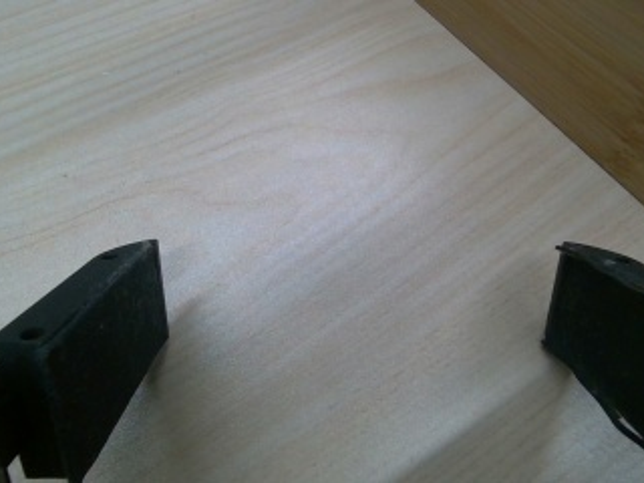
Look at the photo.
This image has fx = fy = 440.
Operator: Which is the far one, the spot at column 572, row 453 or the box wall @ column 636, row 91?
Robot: box wall @ column 636, row 91
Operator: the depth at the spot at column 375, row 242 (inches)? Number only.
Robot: 4.5
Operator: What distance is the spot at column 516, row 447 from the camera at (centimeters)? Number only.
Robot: 9.3
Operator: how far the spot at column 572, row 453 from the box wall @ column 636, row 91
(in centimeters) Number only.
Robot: 8.9
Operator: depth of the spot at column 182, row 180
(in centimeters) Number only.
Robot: 12.4
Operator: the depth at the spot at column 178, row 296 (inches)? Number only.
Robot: 4.3
